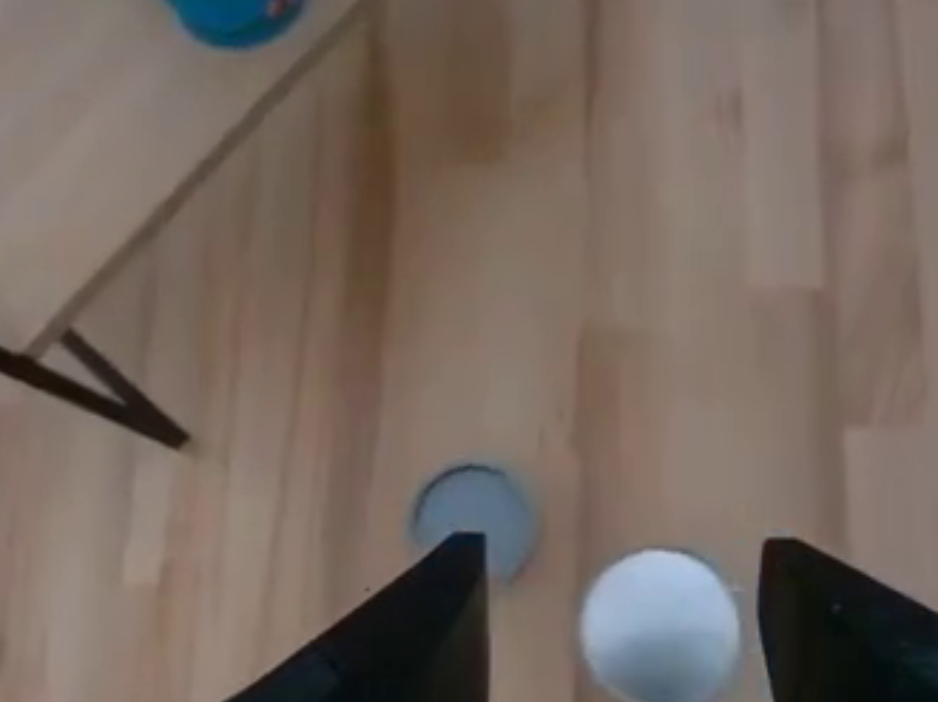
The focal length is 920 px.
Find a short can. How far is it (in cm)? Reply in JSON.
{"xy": [473, 513], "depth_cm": 46.6}
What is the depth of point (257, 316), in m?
0.538
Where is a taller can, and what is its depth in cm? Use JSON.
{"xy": [655, 626], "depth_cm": 37.7}
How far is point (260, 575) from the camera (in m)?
0.499
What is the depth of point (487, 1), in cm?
57.7
